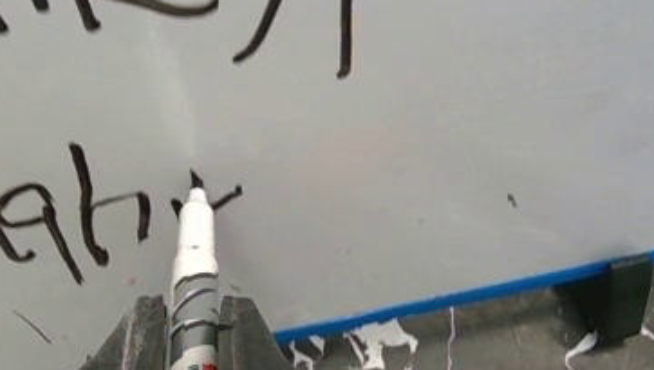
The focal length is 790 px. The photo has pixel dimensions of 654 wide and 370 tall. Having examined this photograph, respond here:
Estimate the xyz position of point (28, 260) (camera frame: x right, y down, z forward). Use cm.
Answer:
(-7.6, 1.9, 19.0)

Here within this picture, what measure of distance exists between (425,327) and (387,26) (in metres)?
0.132

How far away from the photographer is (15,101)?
0.160 metres

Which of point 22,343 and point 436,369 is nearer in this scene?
point 22,343

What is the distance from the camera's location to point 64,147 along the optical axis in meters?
0.170

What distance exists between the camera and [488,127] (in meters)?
0.190

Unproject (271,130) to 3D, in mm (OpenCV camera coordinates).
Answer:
(-13, -12, 178)

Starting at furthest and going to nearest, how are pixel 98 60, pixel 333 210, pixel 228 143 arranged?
1. pixel 333 210
2. pixel 228 143
3. pixel 98 60

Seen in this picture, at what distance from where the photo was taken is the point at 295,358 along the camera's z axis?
0.861 ft

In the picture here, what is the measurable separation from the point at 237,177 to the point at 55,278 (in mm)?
57

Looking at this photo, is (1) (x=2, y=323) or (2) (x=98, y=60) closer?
(2) (x=98, y=60)

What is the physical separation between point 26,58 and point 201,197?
2.01 inches

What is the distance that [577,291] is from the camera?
0.904ft

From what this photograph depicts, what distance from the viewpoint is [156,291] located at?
206 mm

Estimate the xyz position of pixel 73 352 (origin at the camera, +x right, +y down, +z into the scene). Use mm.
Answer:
(-73, 48, 217)

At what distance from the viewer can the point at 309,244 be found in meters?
0.205

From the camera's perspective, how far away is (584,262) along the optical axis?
0.757ft

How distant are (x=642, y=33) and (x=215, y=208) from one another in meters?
0.104

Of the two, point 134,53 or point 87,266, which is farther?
point 87,266

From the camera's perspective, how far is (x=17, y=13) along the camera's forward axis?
14.7 cm

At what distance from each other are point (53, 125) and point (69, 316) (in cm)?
6.5

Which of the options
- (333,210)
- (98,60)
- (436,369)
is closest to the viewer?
(98,60)

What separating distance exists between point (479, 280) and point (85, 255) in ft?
0.359
